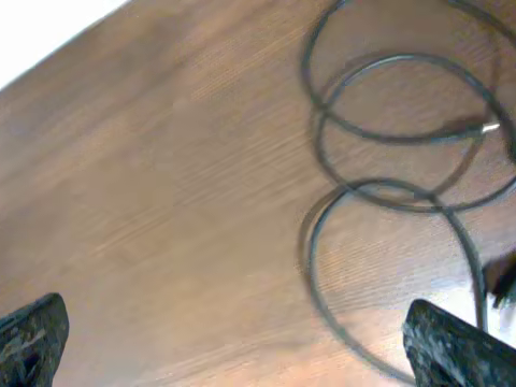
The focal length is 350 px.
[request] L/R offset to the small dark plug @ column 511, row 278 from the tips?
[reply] 235 mm right, more or less.
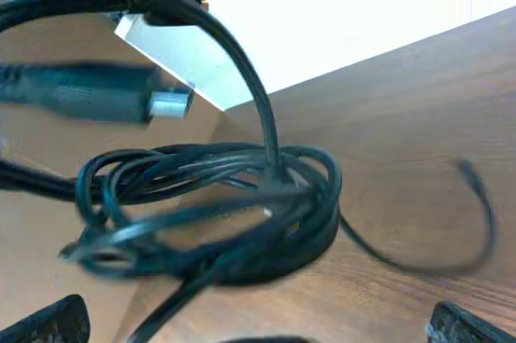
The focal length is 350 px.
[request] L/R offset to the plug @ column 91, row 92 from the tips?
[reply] 42 mm left, more or less.
